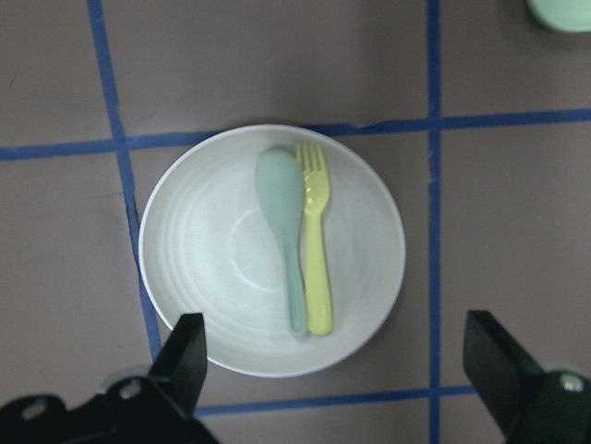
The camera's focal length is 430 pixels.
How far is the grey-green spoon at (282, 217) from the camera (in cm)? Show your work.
Actual span ~ 15.5 cm
Edges: (275, 148), (296, 336)
Span in pixels = sqrt((296 - 275)**2 + (336 - 148)**2) = 189 px
Distance = focal length * actual span / span in pixels = 430 * 15.5 / 189 = 35.3 cm
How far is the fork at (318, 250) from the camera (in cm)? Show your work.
Actual span ~ 15.5 cm
Edges: (311, 142), (324, 335)
Span in pixels = sqrt((324 - 311)**2 + (335 - 142)**2) = 193 px
Distance = focal length * actual span / span in pixels = 430 * 15.5 / 193 = 34.5 cm
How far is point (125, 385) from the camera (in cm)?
9.9
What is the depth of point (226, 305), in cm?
36.0
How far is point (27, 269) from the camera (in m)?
0.347
